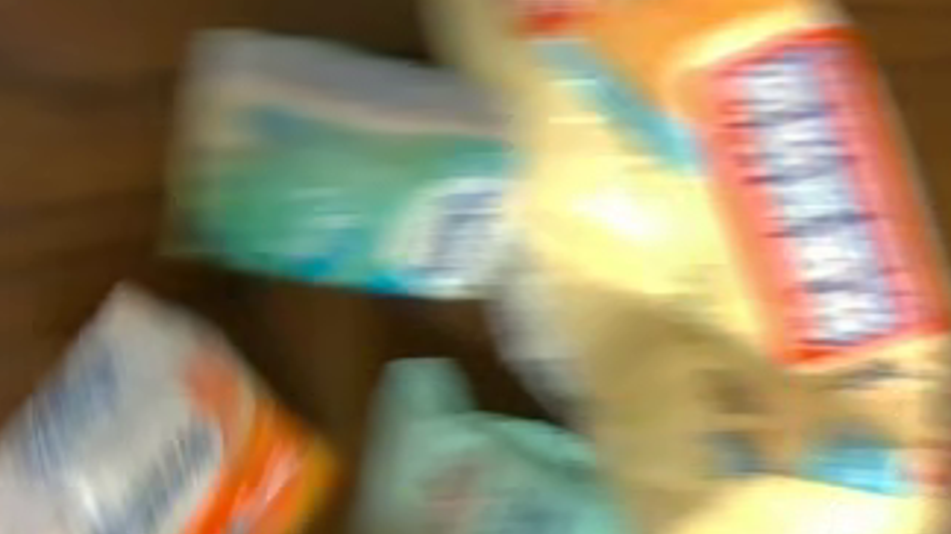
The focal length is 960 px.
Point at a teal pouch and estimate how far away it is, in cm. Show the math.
Pixel: (344, 154)
Endpoints: (327, 284), (359, 54)
Apparent span = √((359 − 327)² + (284 − 54)²) = 232 px
Actual span ≈ 5.6 cm
Distance from the camera = focal length × actual span / apparent span = 960 × 5.6 / 232 = 23.2 cm
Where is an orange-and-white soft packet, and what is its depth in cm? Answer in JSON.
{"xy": [130, 509], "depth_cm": 20.2}
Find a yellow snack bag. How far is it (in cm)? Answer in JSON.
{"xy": [735, 312], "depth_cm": 24.3}
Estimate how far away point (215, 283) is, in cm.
24.1
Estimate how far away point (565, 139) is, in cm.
22.6
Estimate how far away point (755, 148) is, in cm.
24.0
